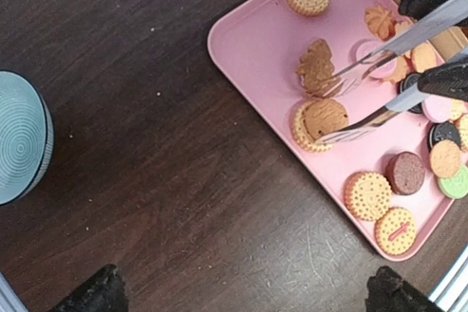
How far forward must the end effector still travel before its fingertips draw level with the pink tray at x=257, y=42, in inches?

9.9 in

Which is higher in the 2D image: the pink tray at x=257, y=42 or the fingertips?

the pink tray at x=257, y=42

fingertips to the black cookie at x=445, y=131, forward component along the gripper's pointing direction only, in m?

0.214 m

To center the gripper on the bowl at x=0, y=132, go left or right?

left

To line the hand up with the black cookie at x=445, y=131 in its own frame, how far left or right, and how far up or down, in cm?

22.0 cm to the right, 4.8 cm down

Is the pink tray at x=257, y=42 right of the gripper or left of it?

right

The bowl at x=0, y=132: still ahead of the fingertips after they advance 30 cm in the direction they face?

nope

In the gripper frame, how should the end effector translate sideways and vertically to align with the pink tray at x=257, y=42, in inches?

0.4 in to the right, 1.2 in up

